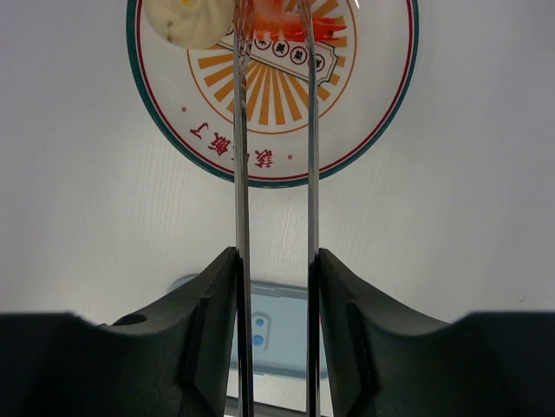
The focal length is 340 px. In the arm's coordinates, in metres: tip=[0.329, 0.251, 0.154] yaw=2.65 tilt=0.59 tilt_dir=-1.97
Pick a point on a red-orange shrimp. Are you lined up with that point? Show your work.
Red-orange shrimp: pixel (276, 23)
Where the gripper would land: (290, 187)
Offset right in the image ≈ -0.008 m
Offset up in the image ≈ 0.121 m
Image right, in the arm's axes = (cos(yaw), sin(yaw)) = (cos(2.65), sin(2.65)) = (-0.882, 0.472)
Image up, in the arm's axes = (-sin(yaw), cos(yaw)) = (-0.472, -0.882)
Move = offset right * image right + offset up * image up = -0.008 * (-0.882, 0.472) + 0.121 * (-0.472, -0.882) = (-0.050, -0.110) m
Goal = tip + move = (0.329, 0.251) + (-0.050, -0.110) = (0.279, 0.141) m
Length of the move = sqrt((-0.050)^2 + (-0.110)^2) = 0.121 m
Lined up (within 0.02 m)? 0.121 >= 0.02, so no
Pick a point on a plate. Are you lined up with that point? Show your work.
Plate: pixel (365, 67)
Where the gripper would land: (290, 187)
Offset right in the image ≈ 0.056 m
Offset up in the image ≈ 0.092 m
Image right, in the arm's axes = (cos(yaw), sin(yaw)) = (cos(2.65), sin(2.65)) = (-0.882, 0.472)
Image up, in the arm's axes = (-sin(yaw), cos(yaw)) = (-0.472, -0.882)
Move = offset right * image right + offset up * image up = 0.056 * (-0.882, 0.472) + 0.092 * (-0.472, -0.882) = (-0.093, -0.055) m
Goal = tip + move = (0.329, 0.251) + (-0.093, -0.055) = (0.236, 0.196) m
Length of the move = sqrt((-0.093)^2 + (-0.055)^2) = 0.108 m
Lined up (within 0.02 m)? 0.108 >= 0.02, so no
